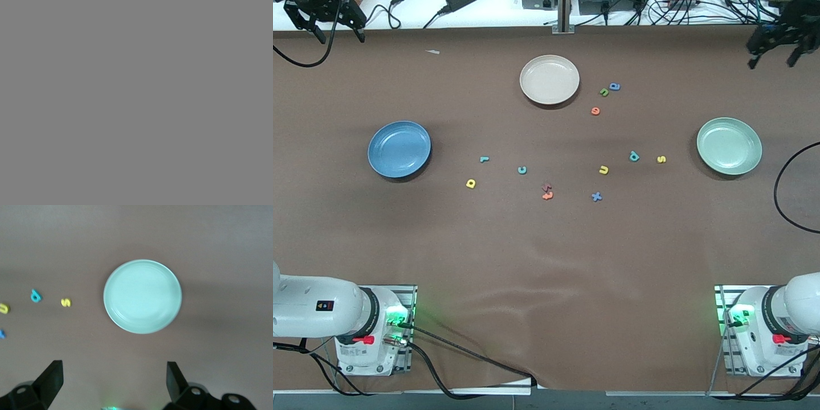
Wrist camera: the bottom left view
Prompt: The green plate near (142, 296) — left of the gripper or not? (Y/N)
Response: N.

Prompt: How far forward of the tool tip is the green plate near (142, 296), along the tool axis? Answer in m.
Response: 0.314 m.

